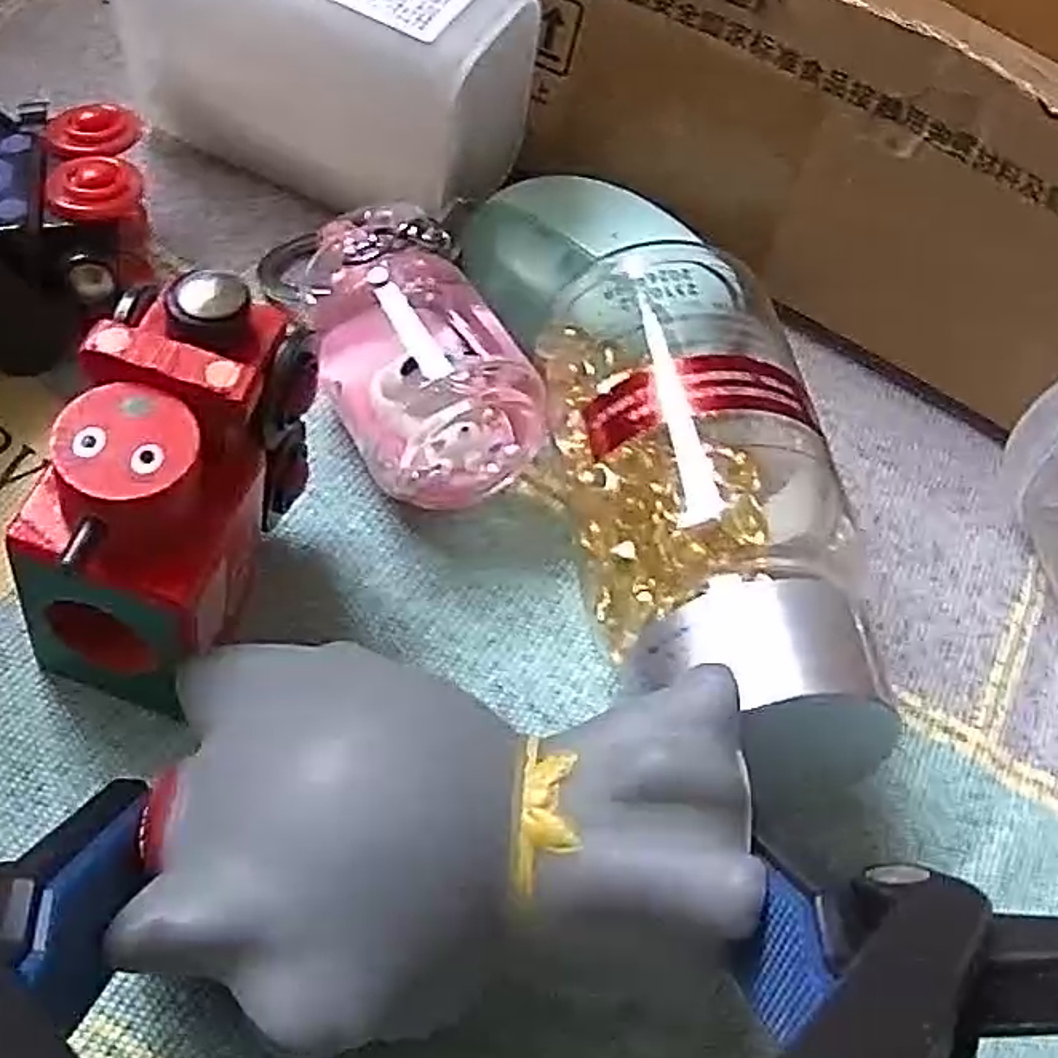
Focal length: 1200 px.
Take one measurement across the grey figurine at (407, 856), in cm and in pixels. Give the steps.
True span ≈ 6.4 cm
Edges: (144, 839), (763, 879)
Apparent span = √((763 - 144)² + (879 - 839)²) = 620 px
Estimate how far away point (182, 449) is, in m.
0.151
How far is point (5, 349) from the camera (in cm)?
20.5
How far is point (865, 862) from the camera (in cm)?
18.4
